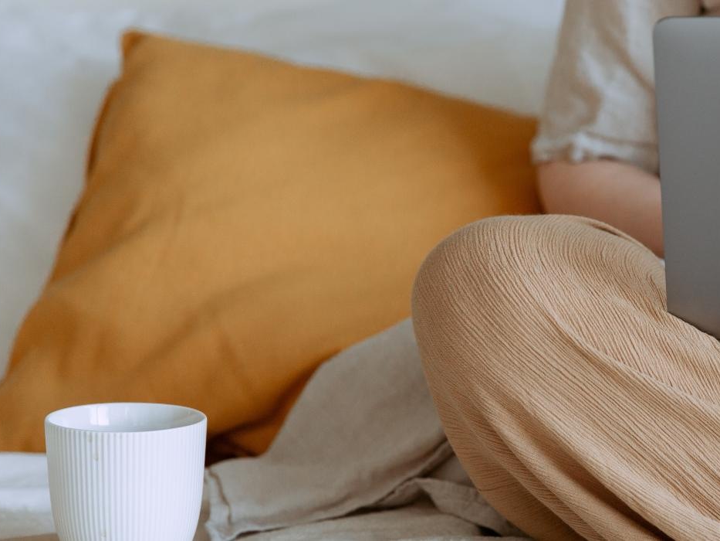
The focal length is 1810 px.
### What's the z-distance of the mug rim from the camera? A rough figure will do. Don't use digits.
ninety-three centimetres

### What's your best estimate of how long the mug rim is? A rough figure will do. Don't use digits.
eight centimetres

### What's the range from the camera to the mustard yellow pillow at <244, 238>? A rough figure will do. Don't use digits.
one hundred twenty-seven centimetres

